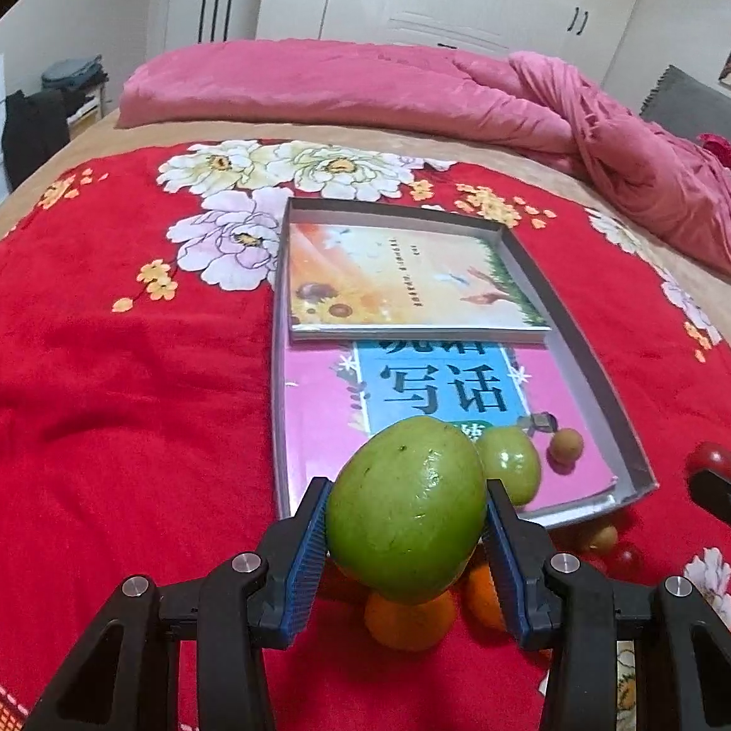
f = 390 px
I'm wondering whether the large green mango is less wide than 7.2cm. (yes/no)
Yes.
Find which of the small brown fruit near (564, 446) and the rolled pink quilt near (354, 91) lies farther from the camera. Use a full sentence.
Between the rolled pink quilt and the small brown fruit near (564, 446), the one that lies farther from the camera is the rolled pink quilt.
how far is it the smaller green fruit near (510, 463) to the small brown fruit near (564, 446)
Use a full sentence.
In the real scene, the smaller green fruit near (510, 463) and the small brown fruit near (564, 446) are separated by 6.3cm, point to point.
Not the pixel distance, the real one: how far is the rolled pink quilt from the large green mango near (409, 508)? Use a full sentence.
Between the rolled pink quilt and the large green mango, the distance is 70.8cm.
